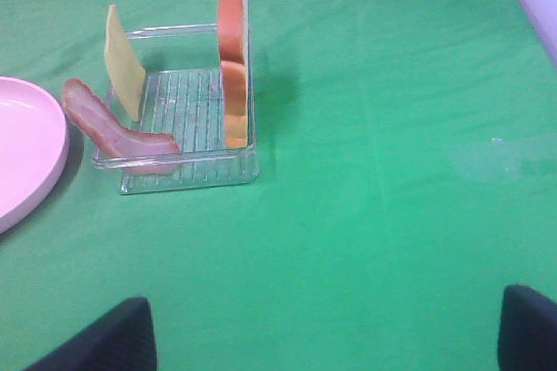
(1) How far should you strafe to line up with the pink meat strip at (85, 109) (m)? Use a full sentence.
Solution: The sideways correction needed to align the end effector with the pink meat strip at (85, 109) is 0.182 meters to the left.
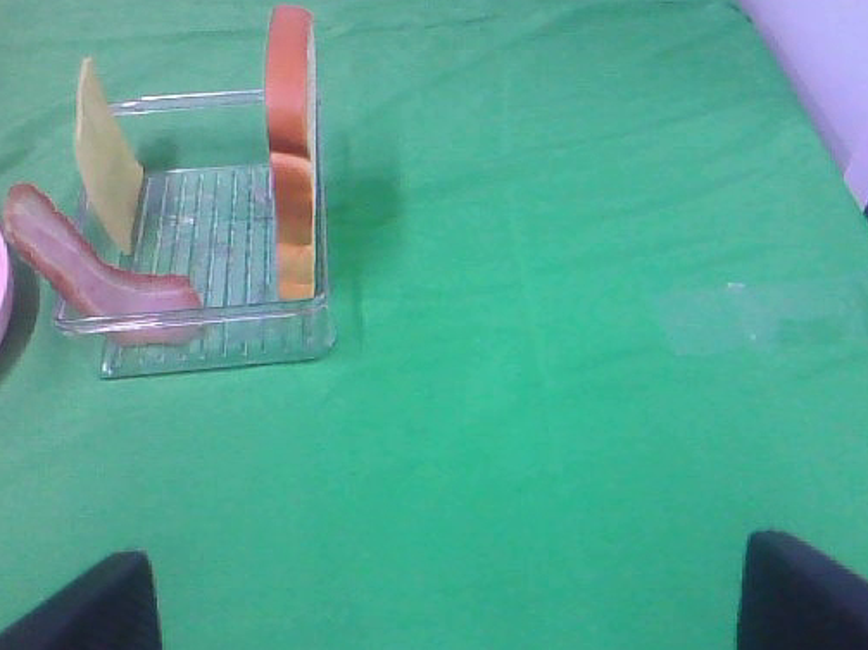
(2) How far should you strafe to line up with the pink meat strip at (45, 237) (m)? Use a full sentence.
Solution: The sideways correction needed to align the end effector with the pink meat strip at (45, 237) is 0.182 meters to the left.
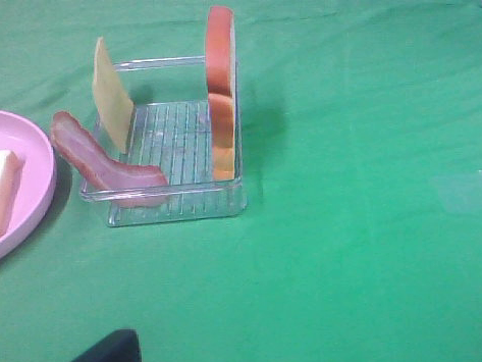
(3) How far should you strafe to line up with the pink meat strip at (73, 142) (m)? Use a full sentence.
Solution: The sideways correction needed to align the end effector with the pink meat strip at (73, 142) is 0.182 meters to the left.
